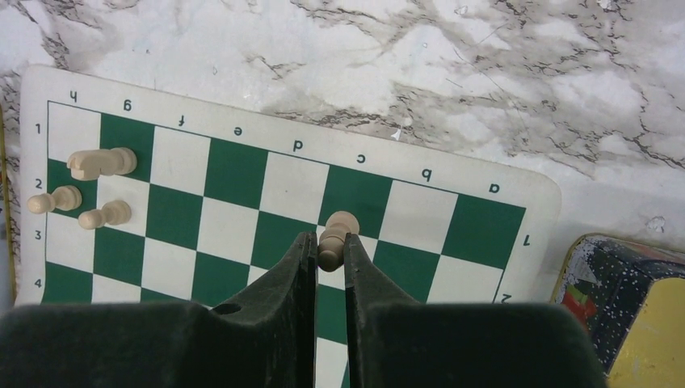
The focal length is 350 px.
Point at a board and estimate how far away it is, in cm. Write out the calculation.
Position in the image: (243, 177)
Edge pixels: (21, 184), (560, 194)
Size in the image = √((560 − 21)² + (194 − 184)²) = 539 px
Actual size ≈ 34.0 cm
Depth = focal length × actual size ÷ size in the image = 350 × 34.0 ÷ 539 = 22.1 cm
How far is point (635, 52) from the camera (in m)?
0.171
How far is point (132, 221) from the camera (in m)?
0.229
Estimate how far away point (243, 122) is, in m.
0.205
